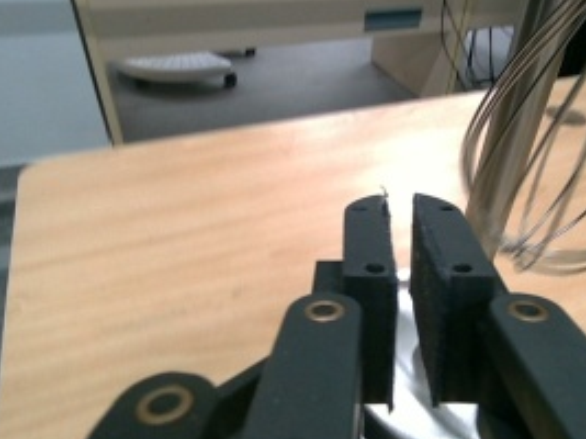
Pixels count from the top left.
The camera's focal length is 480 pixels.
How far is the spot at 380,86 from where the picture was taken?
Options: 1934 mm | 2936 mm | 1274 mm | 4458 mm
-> 1934 mm
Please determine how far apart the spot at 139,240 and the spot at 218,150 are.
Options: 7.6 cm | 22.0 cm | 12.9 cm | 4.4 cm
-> 12.9 cm
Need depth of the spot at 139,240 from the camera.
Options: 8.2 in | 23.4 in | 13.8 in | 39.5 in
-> 13.8 in
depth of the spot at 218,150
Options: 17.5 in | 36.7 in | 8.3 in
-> 17.5 in
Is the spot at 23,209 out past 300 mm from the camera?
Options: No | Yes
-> Yes
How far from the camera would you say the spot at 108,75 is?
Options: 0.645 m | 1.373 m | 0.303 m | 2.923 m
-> 1.373 m
